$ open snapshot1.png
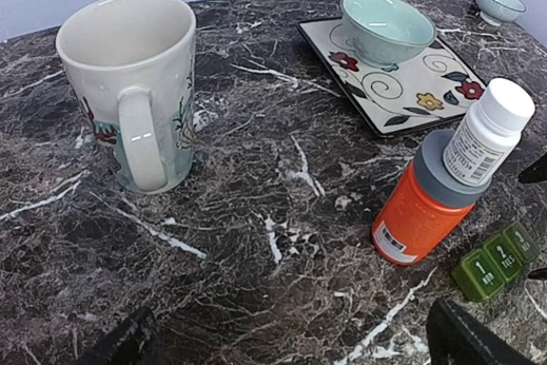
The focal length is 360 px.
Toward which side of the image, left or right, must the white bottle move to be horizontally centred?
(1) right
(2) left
2

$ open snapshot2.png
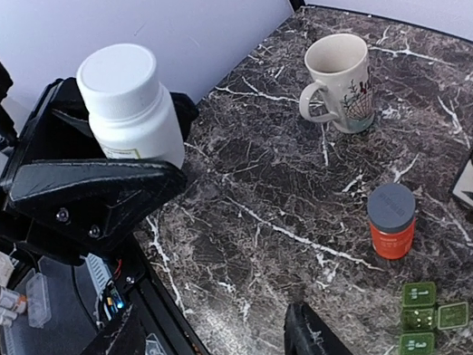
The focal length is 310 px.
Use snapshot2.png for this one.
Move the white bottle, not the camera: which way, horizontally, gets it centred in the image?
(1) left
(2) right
2

